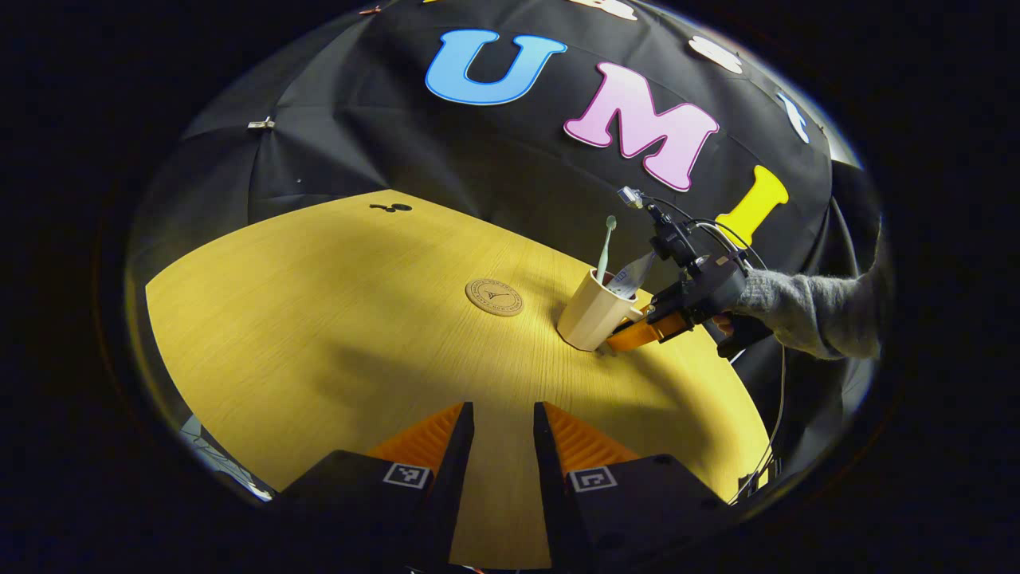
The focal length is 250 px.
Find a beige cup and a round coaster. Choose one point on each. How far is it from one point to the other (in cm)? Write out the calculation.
Beige cup: at (596, 309), depth ≈ 31.3 cm
Round coaster: at (494, 296), depth ≈ 37.8 cm
Gap across the image ≈ 13.5 cm
Depth gap = 37.8 - 31.3 = 6.5 cm
Distance = √(gap across the image² + depth gap²) = √(13.5² + 6.5²) = 15.0 cm
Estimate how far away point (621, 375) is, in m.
0.32
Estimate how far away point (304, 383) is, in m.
0.15
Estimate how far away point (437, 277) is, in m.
0.37
